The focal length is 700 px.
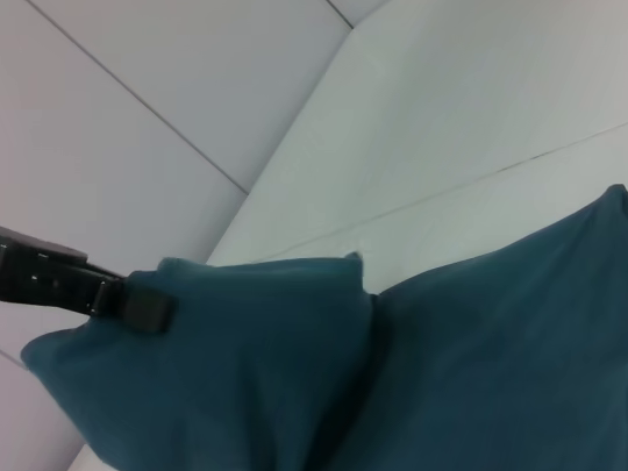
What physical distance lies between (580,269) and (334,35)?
3.080 feet

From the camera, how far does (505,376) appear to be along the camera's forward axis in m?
0.377

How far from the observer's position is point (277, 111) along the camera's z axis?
46.18 inches

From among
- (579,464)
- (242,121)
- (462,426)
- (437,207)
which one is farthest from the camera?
(242,121)

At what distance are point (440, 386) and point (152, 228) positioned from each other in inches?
28.52

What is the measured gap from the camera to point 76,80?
1.012 m

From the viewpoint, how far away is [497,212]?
0.516 m

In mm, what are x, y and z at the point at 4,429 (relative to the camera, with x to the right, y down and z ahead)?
(-406, 255, 941)

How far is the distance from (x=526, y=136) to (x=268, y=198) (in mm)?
513

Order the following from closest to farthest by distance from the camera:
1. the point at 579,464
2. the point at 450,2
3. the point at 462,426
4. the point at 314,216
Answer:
the point at 579,464 < the point at 462,426 < the point at 314,216 < the point at 450,2

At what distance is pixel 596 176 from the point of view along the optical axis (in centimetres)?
45.4

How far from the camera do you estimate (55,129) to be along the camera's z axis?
99.5 centimetres

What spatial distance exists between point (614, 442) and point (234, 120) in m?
0.913

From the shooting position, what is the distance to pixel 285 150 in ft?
3.676

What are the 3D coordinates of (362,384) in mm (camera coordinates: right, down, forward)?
(32, 97, 459)

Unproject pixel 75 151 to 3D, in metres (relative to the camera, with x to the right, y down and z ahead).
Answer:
(-0.335, -0.117, 1.006)

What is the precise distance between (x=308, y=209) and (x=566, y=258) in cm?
46.5

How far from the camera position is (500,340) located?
15.73 inches

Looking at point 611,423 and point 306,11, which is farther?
point 306,11

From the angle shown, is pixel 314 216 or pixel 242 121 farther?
pixel 242 121

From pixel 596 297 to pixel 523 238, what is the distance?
0.088 metres

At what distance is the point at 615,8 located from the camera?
1.928 ft

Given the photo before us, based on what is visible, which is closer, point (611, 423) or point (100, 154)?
point (611, 423)
